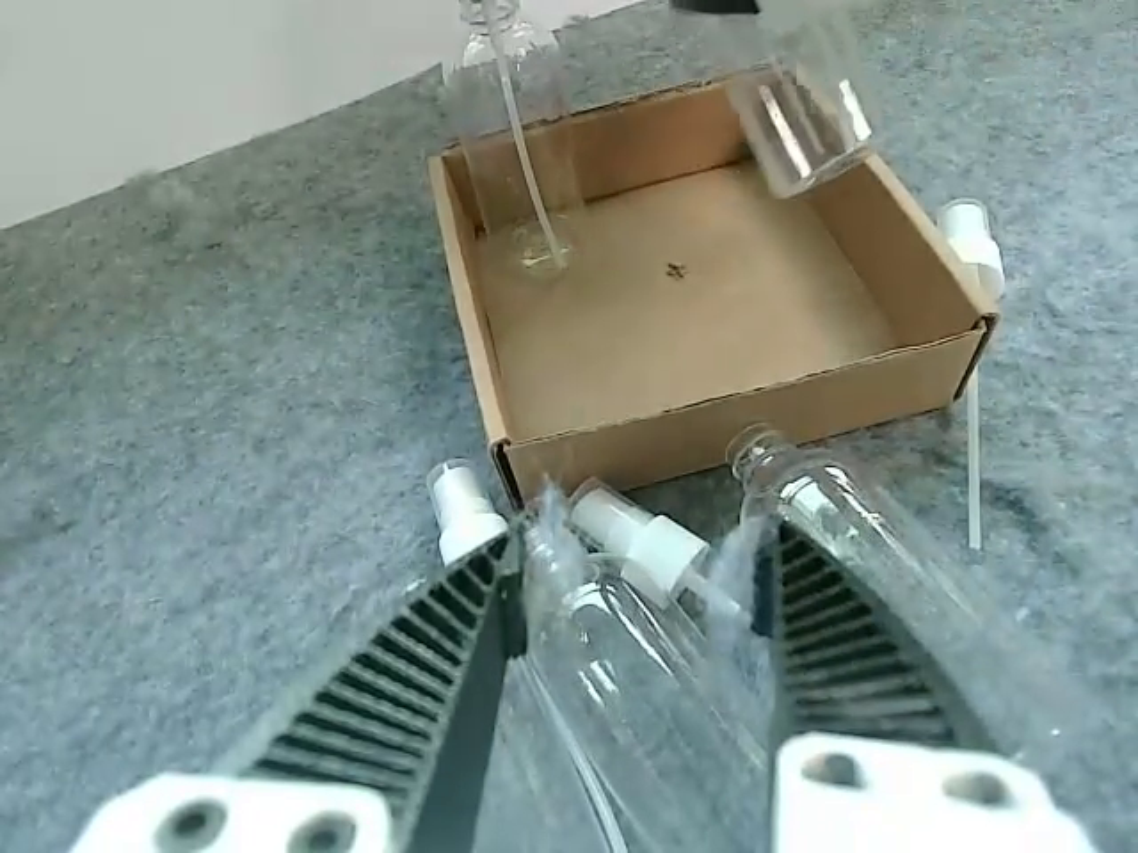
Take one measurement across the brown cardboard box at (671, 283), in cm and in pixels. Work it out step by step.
True span ≈ 15.5 cm
Edge pixels: (465, 337), (927, 217)
Span in pixels = √((927 - 465)² + (337 - 217)²) = 477 px
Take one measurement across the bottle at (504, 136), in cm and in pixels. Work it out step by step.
True span ≈ 4.1 cm
Edge pixels: (461, 143), (570, 127)
Span in pixels = √((570 - 461)² + (143 - 127)²) = 110 px
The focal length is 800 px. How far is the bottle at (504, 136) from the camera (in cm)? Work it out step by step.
Distance from the camera = focal length · true span / span in pixels = 800 · 4.1 / 110 = 29.8 cm
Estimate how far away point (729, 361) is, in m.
0.29
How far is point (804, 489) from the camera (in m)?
0.25
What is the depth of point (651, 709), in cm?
22.1
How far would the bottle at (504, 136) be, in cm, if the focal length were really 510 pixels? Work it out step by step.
Distance from the camera = focal length · true span / span in pixels = 510 · 4.1 / 110 = 19.0 cm
